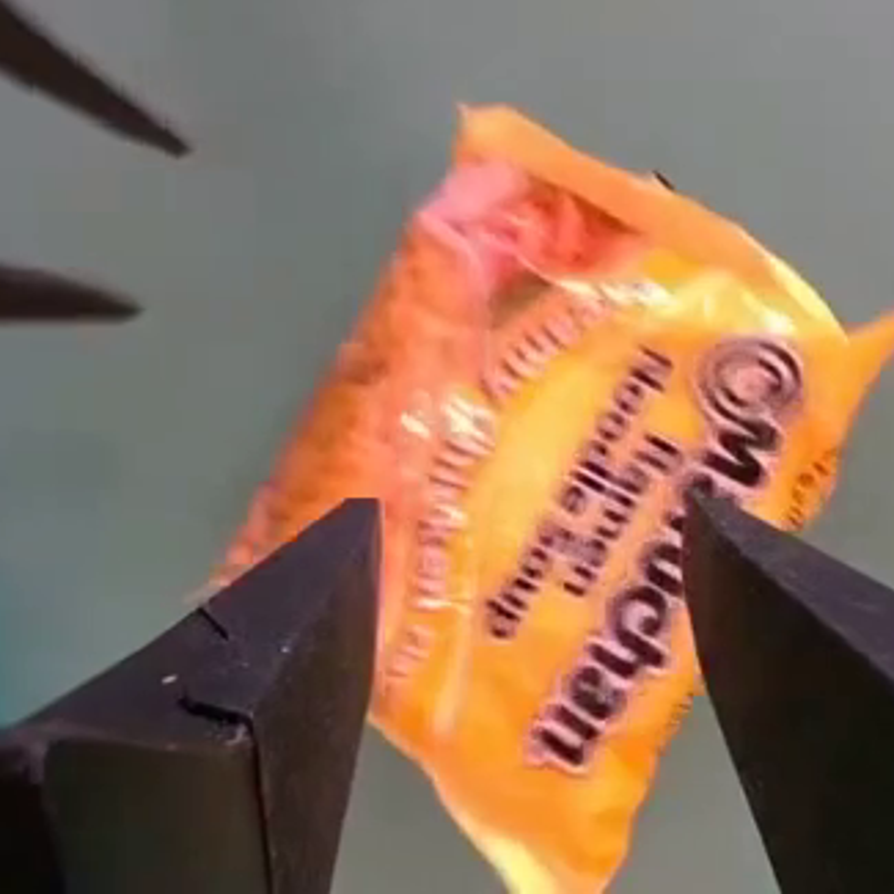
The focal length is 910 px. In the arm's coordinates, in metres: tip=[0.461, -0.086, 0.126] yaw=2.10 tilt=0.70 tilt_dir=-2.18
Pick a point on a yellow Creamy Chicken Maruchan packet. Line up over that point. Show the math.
Yellow Creamy Chicken Maruchan packet: pixel (598, 367)
Where the gripper would land: (662, 595)
Offset right in the picture ≈ -0.011 m
Offset up in the picture ≈ 0.049 m
Picture right, in the arm's axes = (cos(yaw), sin(yaw)) = (cos(2.10), sin(2.10)) = (-0.505, 0.863)
Picture up, in the arm's axes = (-sin(yaw), cos(yaw)) = (-0.863, -0.505)
Move = offset right * picture right + offset up * picture up = -0.011 * (-0.505, 0.863) + 0.049 * (-0.863, -0.505) = (-0.037, -0.034) m
Target = tip + move = (0.461, -0.086) + (-0.037, -0.034) = (0.424, -0.120) m
Length of the move = sqrt((-0.037)^2 + (-0.034)^2) = 0.050 m
Already lined up (within 0.02 m)? 0.050 >= 0.02, so no
